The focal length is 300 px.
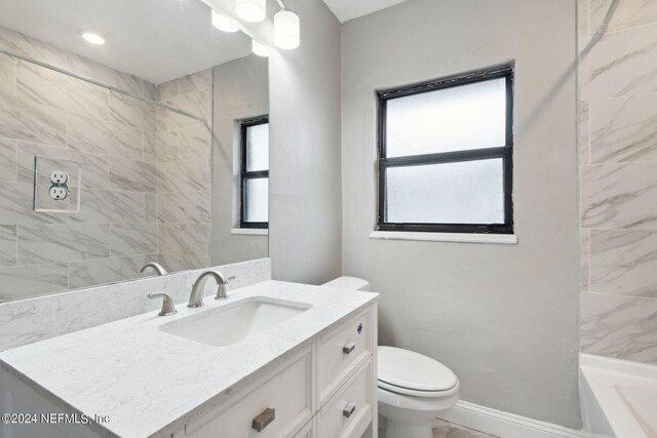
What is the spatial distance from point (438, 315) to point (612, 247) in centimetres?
90

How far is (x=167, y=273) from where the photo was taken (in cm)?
107

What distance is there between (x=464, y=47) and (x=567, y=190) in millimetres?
979

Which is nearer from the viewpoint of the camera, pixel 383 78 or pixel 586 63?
pixel 586 63

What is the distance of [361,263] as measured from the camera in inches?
82.1

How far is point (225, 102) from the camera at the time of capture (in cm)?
130

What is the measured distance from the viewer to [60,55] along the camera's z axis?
82 cm

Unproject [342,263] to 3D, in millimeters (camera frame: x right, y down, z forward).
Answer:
(99, 315, 2168)

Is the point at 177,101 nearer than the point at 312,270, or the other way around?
the point at 177,101

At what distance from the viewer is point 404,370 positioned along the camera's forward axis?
1483mm

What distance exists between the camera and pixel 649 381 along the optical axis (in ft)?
4.36

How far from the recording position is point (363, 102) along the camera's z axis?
208cm

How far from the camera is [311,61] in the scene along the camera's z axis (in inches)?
73.0

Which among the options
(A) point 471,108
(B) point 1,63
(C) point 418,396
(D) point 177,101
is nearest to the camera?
(B) point 1,63

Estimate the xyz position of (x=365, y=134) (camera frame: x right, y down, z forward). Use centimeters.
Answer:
(26, -57, 207)

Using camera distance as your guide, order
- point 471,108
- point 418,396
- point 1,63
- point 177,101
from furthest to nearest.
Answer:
1. point 471,108
2. point 418,396
3. point 177,101
4. point 1,63

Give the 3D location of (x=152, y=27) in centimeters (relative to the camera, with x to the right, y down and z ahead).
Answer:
(-61, -66, 105)

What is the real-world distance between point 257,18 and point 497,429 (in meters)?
2.41

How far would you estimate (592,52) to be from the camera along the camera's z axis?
146 centimetres

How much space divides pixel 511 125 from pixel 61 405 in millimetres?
2081

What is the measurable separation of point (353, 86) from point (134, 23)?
1.42m

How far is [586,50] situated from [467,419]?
203cm

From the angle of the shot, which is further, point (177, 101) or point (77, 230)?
point (177, 101)
